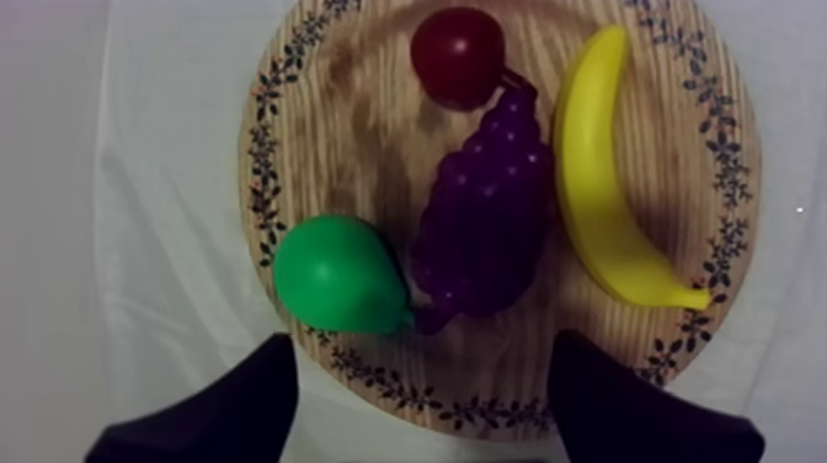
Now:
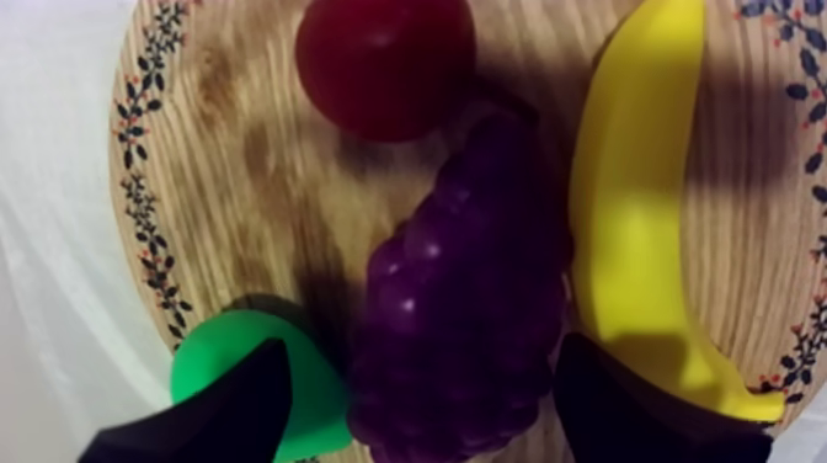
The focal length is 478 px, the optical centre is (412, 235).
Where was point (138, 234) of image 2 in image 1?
[254, 169]
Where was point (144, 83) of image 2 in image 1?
[286, 63]
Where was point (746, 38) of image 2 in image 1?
[656, 55]
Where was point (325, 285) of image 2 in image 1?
[395, 207]
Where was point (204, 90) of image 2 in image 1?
[332, 72]
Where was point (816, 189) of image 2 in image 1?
[708, 142]
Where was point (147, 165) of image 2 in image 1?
[275, 119]
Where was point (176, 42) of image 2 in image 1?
[317, 39]
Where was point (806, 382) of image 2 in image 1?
[727, 284]
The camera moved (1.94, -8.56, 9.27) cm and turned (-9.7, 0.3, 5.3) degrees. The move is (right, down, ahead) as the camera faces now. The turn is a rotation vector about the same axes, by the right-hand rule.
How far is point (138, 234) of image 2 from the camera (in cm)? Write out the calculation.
Same point in image 1: (254, 169)
Lens distortion: too large to triangulate
Estimated depth ≈ 20.7 cm
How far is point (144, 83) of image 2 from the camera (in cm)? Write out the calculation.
Same point in image 1: (286, 63)
Lens distortion: too large to triangulate
Estimated depth ≈ 17.3 cm
